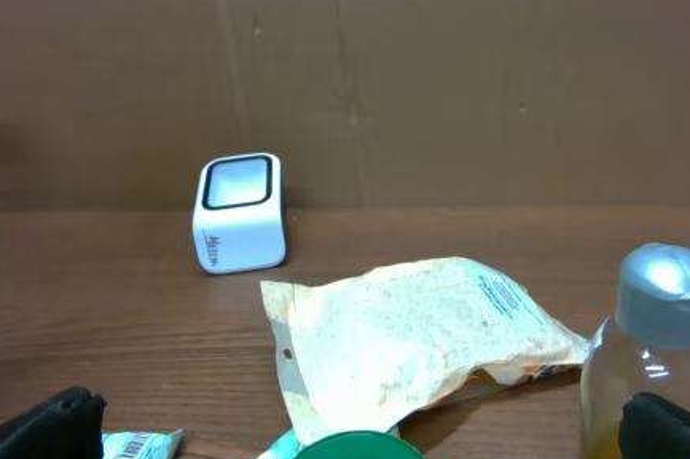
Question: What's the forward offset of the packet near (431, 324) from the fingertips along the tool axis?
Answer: 21.9cm.

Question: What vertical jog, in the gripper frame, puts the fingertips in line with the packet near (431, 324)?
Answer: Down 13.3cm.

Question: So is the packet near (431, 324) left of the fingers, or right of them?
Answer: Right.

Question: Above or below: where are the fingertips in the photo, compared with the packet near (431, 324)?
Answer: Below.

